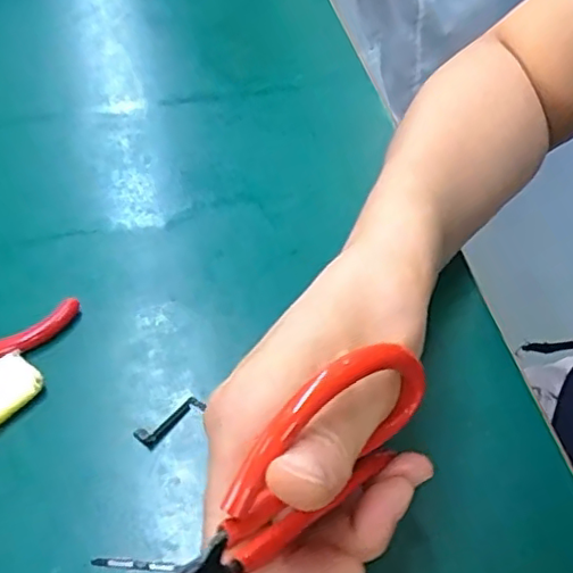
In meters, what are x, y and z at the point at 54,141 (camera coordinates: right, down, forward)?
(-0.139, -0.083, 0.411)

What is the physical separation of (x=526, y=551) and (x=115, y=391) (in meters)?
0.187

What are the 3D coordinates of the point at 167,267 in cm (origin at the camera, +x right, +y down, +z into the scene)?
(-6.1, -0.7, 34.7)

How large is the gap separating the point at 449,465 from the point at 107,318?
17.4 centimetres

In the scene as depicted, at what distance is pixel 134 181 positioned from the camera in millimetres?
389

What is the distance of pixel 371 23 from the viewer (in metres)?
0.826

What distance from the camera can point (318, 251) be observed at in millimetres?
356

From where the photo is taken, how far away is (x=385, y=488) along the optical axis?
0.215m

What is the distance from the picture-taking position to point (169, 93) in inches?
17.33

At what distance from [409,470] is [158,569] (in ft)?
0.349

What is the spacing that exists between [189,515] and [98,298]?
0.123 m

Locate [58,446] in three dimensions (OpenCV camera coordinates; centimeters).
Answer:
(-9.8, 7.0, 28.5)

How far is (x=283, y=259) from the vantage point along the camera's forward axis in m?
0.354

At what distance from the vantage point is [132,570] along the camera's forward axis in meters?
0.250

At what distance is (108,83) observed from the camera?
0.451 meters

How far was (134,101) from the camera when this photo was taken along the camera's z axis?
0.439 meters
